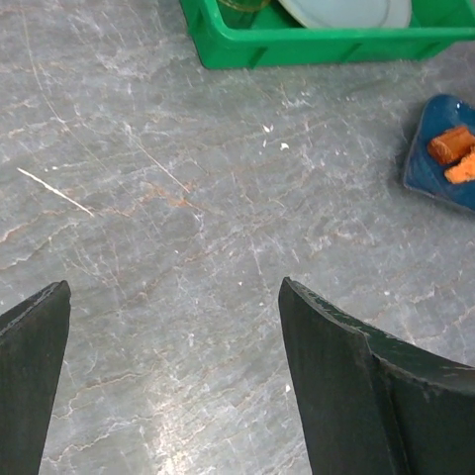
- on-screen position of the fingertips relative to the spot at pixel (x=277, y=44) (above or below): below
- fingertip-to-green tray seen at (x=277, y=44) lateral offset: right: 9.4 cm
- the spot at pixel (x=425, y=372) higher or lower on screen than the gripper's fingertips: lower
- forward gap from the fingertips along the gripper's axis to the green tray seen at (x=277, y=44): 31.3 cm
